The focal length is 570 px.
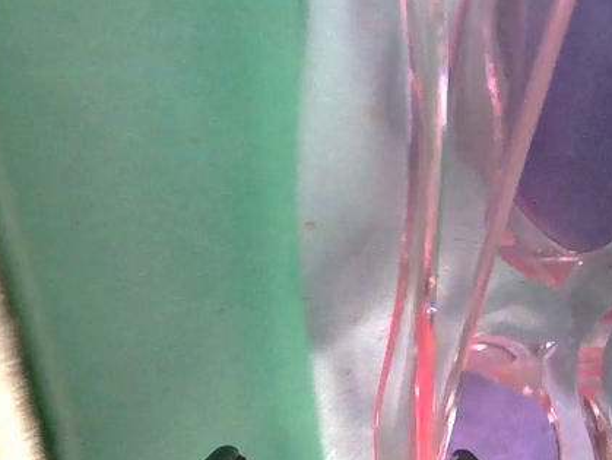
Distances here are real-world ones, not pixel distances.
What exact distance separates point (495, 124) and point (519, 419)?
5.7cm

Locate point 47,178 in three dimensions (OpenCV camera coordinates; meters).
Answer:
(-0.036, -0.007, 0.083)

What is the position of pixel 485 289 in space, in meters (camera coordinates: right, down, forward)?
(0.034, 0.011, 0.105)

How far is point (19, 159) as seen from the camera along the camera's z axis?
8.0 centimetres

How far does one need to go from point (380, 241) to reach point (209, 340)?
0.040 meters

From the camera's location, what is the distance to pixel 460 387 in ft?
0.375

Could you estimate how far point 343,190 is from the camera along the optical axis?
0.393ft

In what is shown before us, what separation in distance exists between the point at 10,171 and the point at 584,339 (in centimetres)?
9.2

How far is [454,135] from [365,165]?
0.067 ft

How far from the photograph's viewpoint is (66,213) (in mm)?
85

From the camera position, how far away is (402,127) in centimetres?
11.0

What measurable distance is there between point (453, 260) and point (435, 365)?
0.079 ft

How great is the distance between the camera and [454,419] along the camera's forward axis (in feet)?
0.387

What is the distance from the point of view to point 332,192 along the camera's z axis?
120 mm

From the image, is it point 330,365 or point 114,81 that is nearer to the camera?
point 114,81

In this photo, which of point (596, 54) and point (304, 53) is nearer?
point (596, 54)

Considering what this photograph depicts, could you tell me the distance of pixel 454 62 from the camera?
0.099 meters

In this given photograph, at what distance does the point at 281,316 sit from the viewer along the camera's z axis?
123 mm

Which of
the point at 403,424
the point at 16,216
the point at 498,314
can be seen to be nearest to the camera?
the point at 16,216

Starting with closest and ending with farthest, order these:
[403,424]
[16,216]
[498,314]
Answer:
[16,216]
[498,314]
[403,424]

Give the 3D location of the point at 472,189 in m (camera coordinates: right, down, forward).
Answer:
(0.030, -0.007, 0.103)

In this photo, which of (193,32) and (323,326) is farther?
(323,326)

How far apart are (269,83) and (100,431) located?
0.223 ft
